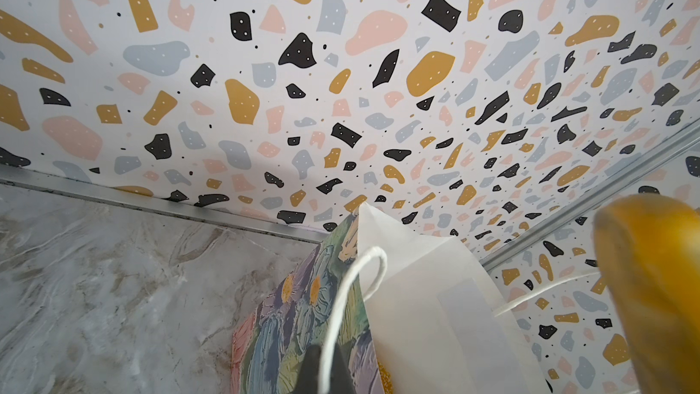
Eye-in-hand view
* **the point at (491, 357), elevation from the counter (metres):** 0.241
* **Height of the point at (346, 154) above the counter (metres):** 0.165
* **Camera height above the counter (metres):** 0.380
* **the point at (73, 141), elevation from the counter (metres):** 0.049
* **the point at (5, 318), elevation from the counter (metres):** 0.000
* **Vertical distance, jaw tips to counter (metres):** 0.292
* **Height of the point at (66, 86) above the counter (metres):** 0.123
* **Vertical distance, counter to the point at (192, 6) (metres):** 0.257
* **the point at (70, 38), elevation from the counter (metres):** 0.177
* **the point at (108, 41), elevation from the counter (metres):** 0.190
